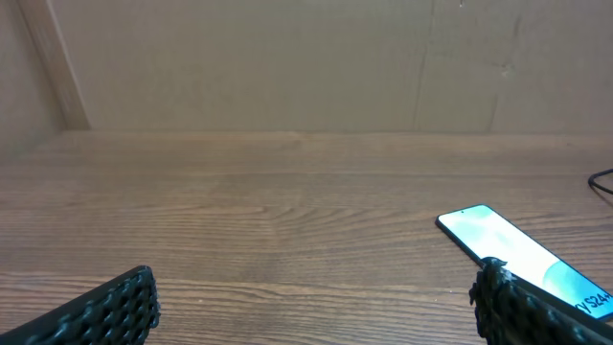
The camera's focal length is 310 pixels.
sideways offset of the phone from fingertips (centimeters): right 19.7
